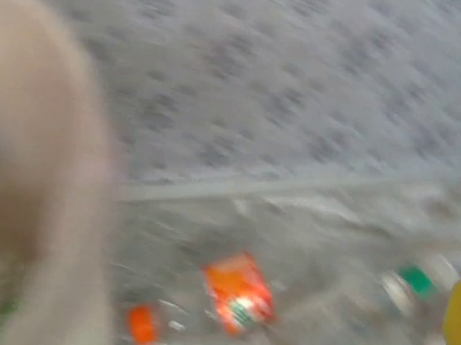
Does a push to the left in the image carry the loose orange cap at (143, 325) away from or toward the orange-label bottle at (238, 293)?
Away from.
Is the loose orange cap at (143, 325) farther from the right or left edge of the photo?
Right.
